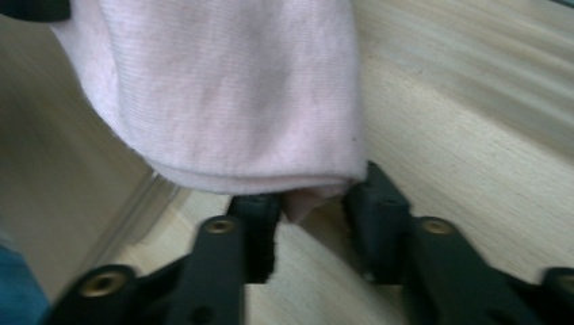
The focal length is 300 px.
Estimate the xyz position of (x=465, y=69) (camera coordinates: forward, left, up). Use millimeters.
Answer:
(110, -67, 35)

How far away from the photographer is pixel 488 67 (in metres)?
0.107

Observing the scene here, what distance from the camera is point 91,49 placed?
0.072 meters

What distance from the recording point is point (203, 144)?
0.221ft

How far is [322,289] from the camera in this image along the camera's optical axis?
110 millimetres

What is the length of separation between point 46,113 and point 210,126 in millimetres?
171

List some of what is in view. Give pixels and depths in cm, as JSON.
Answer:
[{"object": "pink cloth", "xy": [224, 87], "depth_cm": 6.6}]

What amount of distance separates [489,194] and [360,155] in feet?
0.183

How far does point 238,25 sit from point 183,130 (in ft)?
0.086

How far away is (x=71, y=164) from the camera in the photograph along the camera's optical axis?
0.532 feet

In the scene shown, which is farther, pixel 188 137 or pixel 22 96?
pixel 22 96

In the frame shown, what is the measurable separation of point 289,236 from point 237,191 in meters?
0.050

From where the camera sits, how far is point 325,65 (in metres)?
0.073

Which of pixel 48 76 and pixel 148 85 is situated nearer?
pixel 148 85

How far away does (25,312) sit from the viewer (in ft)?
0.494

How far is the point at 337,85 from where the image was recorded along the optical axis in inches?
2.89

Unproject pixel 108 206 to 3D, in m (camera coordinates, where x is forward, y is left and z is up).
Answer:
(0.148, 0.090, -0.023)

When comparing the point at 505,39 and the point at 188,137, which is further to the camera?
the point at 505,39
